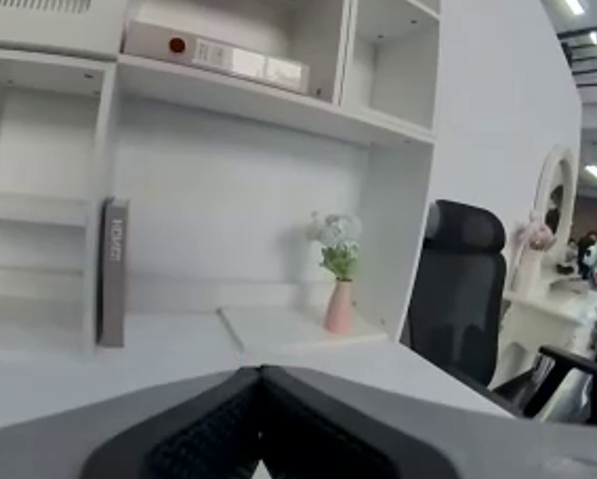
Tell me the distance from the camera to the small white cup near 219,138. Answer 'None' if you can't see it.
None

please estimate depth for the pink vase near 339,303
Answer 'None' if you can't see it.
It's 78.6 centimetres away.

